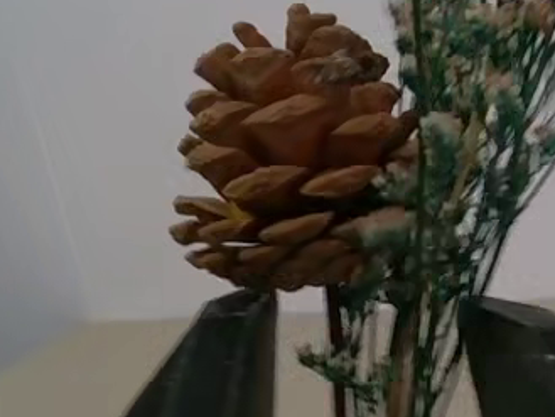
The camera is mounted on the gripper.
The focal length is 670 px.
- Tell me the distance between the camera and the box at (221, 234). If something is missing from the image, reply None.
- None
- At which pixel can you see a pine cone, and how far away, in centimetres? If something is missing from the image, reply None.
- (290, 144), 10 centimetres
